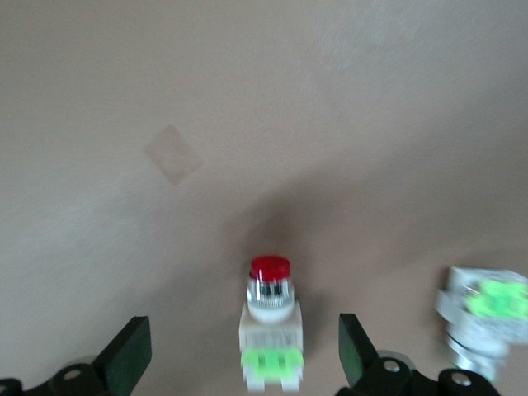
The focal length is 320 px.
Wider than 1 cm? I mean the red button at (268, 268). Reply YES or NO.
YES.
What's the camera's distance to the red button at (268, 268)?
18.1 cm.
